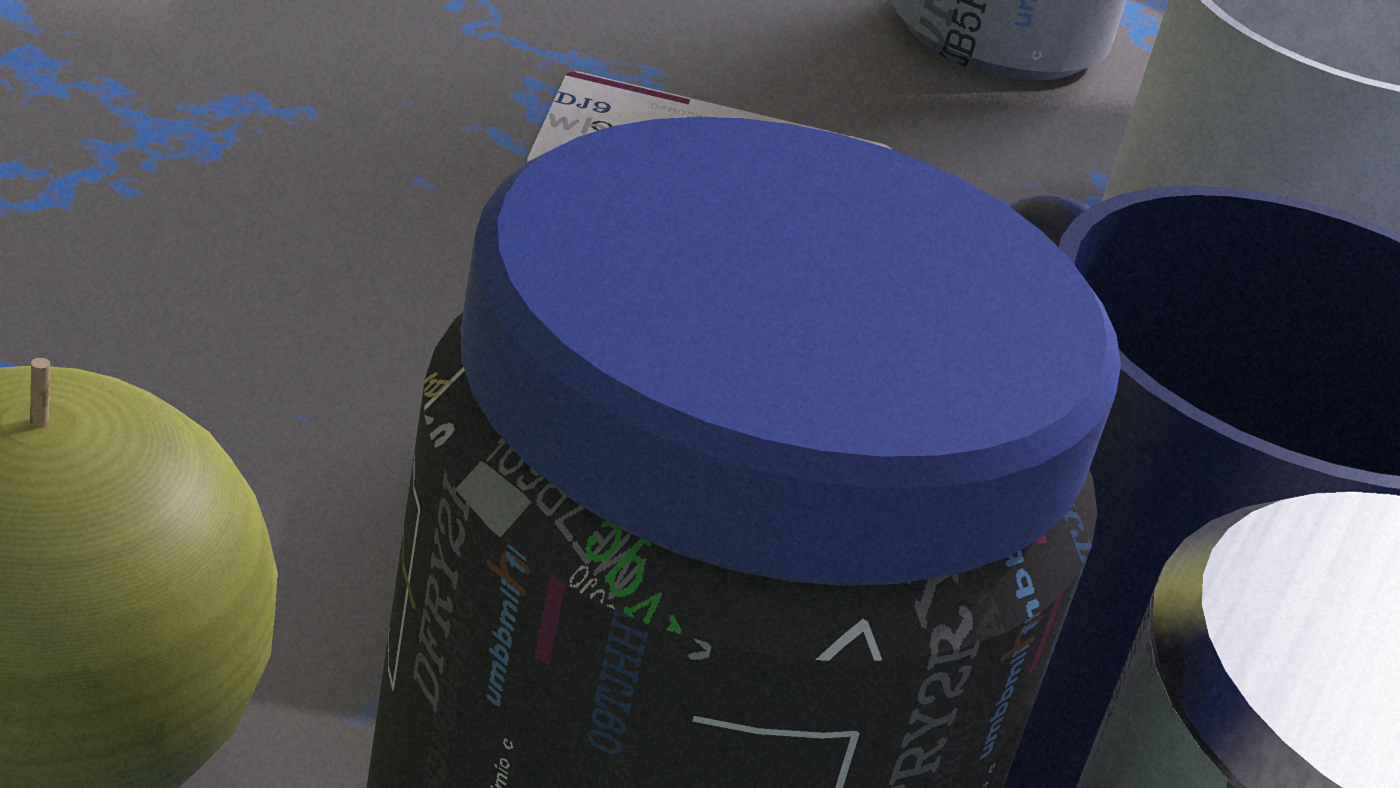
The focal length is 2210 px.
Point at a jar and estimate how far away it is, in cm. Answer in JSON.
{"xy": [742, 474], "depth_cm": 19.4}
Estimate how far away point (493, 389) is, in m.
0.21
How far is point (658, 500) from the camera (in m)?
0.20
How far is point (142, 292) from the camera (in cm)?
45.3
